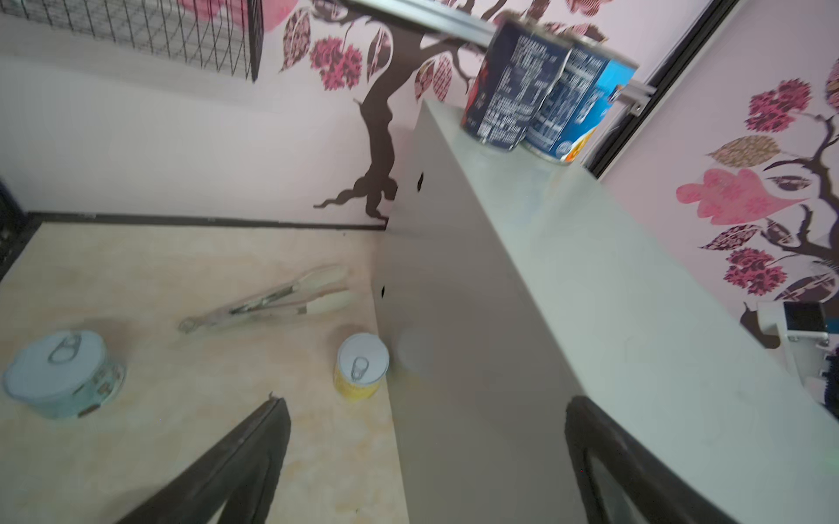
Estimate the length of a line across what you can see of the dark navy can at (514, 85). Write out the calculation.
Physical size ≈ 7.1 cm
Edges: (480, 70), (544, 98)
Size in pixels = √((544 - 480)² + (98 - 70)²) = 70 px
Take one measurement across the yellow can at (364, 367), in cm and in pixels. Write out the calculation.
Physical size ≈ 7.1 cm
Edges: (336, 361), (385, 372)
Size in pixels = √((385 - 336)² + (372 - 361)²) = 50 px
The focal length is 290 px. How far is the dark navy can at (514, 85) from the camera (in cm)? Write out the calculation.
Distance = focal length · physical size / size in pixels = 290 · 7.1 / 70 = 29.4 cm
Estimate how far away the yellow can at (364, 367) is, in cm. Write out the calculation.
Distance = focal length · physical size / size in pixels = 290 · 7.1 / 50 = 41.2 cm
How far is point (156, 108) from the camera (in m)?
0.451
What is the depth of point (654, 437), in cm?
15.0
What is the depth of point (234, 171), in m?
0.553
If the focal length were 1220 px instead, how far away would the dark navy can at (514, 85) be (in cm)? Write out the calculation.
Distance = focal length · physical size / size in pixels = 1220 · 7.1 / 70 = 123.7 cm
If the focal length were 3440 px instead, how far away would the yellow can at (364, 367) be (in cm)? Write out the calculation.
Distance = focal length · physical size / size in pixels = 3440 · 7.1 / 50 = 488.5 cm
